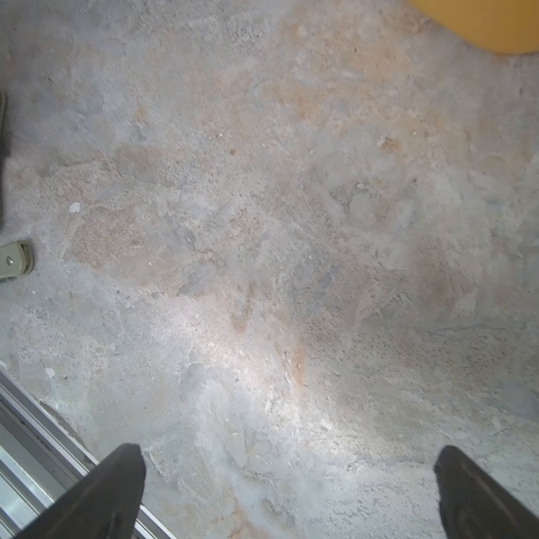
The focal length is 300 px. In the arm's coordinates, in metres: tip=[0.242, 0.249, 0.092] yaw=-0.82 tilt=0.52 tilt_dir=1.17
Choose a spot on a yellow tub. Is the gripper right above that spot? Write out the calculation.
Yellow tub: pixel (510, 27)
Where the gripper would land: (320, 380)
Offset right in the image ≈ 0.081 m
Offset up in the image ≈ 0.149 m
Image right, in the arm's axes = (cos(yaw), sin(yaw)) = (cos(-0.82), sin(-0.82)) = (0.682, -0.731)
Image up, in the arm's axes = (-sin(yaw), cos(yaw)) = (0.731, 0.682)
Move = offset right × image right + offset up × image up = 0.081 × (0.682, -0.731) + 0.149 × (0.731, 0.682) = (0.164, 0.042) m
Goal = tip + move = (0.242, 0.249) + (0.164, 0.042) = (0.406, 0.291) m
Length of the move = √(0.164² + 0.042²) = 0.169 m
Lined up (within 0.02 m)? 0.169 ≥ 0.02, so no
